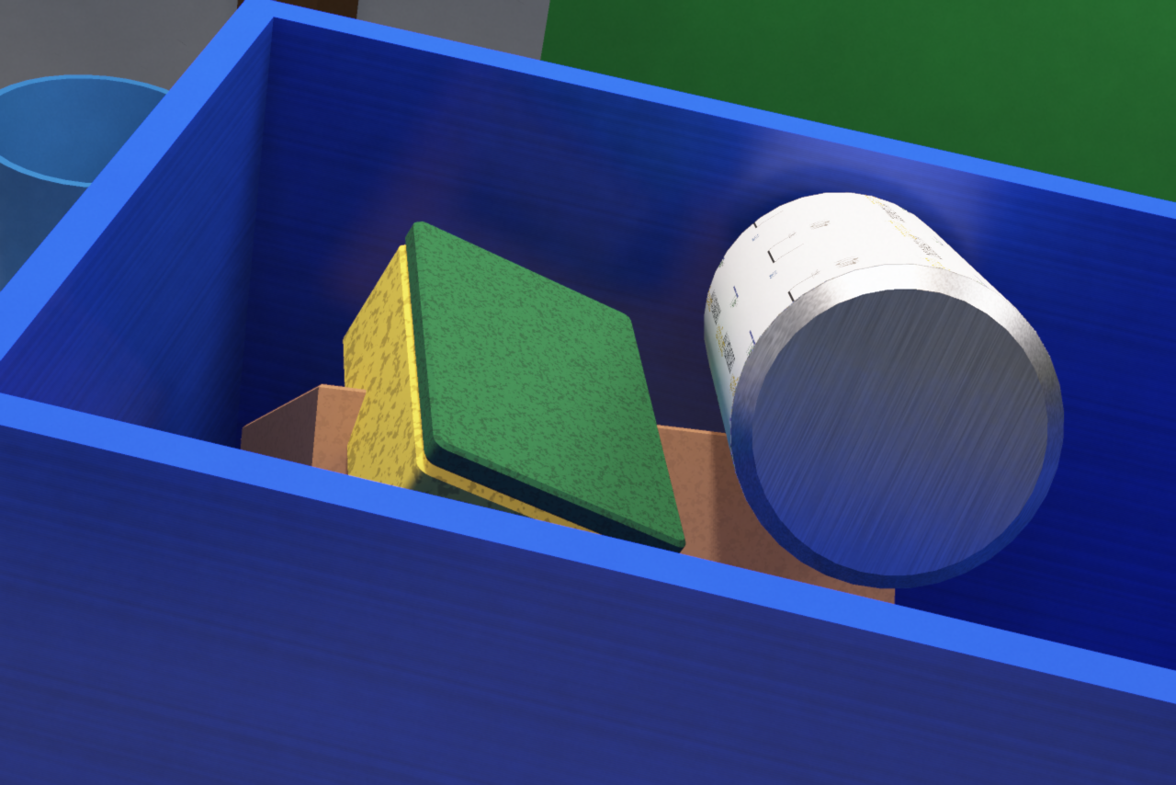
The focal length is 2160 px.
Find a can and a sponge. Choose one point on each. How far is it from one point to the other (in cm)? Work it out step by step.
Can: at (877, 393), depth ≈ 42.3 cm
Sponge: at (506, 394), depth ≈ 46.2 cm
Gap across the image ≈ 7.4 cm
Depth gap = 46.2 − 42.3 = 3.9 cm
Distance = √(gap across the image² + depth gap²) = √(7.4² + 3.9²) = 8.4 cm
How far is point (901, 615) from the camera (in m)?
0.377
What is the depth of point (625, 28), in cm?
112.6
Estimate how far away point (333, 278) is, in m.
0.579
